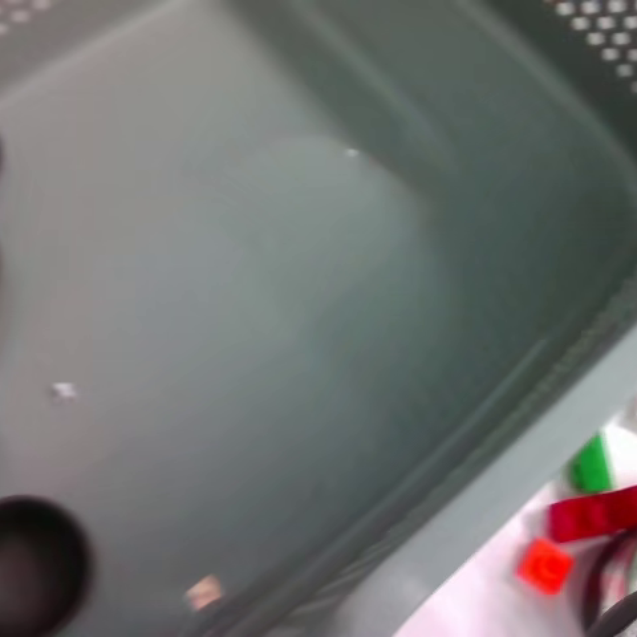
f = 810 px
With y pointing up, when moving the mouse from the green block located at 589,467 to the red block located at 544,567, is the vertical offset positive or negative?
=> negative
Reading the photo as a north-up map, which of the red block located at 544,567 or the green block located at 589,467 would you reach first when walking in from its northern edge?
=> the green block
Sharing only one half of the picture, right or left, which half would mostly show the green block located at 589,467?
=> right
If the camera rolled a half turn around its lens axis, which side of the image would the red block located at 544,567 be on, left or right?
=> left
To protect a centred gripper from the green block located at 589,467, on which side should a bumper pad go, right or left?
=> right
